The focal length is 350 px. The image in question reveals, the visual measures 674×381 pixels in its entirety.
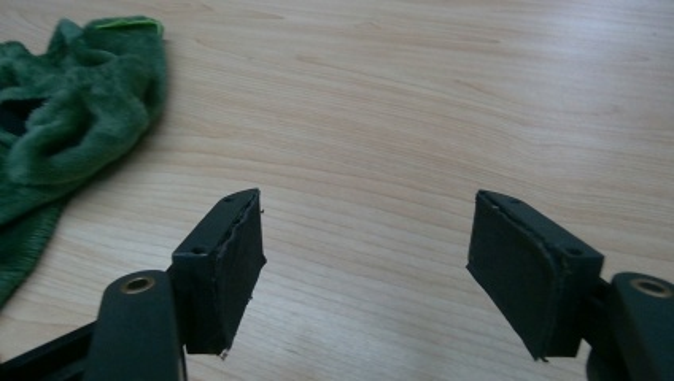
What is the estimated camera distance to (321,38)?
0.884ft

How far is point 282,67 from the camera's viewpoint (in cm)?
24.9

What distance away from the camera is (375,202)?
174 mm

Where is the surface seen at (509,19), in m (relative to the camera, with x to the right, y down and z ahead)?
(0.139, -0.137, 0.273)

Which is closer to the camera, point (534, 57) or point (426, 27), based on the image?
point (534, 57)

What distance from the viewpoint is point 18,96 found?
7.47 inches

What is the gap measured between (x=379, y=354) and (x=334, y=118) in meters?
0.137

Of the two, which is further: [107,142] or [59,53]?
[59,53]

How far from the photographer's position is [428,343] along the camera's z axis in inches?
5.25

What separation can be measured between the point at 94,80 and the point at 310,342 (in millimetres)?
193

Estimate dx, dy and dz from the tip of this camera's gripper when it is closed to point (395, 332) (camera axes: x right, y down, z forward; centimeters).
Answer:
(1.5, 4.8, 2.4)

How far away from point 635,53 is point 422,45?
146mm

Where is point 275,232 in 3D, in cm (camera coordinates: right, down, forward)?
(-2.9, 2.0, 16.7)

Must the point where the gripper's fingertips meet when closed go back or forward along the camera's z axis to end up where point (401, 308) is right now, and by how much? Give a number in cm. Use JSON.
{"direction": "forward", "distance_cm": 2.9}

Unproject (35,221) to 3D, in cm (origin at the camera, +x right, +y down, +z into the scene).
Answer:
(-14.9, 1.5, 17.0)

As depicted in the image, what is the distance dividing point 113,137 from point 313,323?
0.467 ft

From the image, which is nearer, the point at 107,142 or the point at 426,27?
the point at 107,142

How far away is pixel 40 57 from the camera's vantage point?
252mm

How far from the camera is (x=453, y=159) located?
18.9 centimetres

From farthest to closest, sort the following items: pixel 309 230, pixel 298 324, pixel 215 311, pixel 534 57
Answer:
pixel 534 57
pixel 309 230
pixel 298 324
pixel 215 311

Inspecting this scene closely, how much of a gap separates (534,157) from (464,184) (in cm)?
4.5

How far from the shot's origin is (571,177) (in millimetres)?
178

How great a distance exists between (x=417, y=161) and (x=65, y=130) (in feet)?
0.591

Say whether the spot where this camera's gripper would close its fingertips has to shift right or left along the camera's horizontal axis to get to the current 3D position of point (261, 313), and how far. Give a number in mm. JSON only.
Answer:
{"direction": "left", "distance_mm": 40}

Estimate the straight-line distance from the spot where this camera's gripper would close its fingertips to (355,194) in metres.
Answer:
0.066

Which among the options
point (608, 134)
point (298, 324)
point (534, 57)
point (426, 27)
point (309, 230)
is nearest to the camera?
point (298, 324)

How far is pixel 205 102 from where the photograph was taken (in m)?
0.229
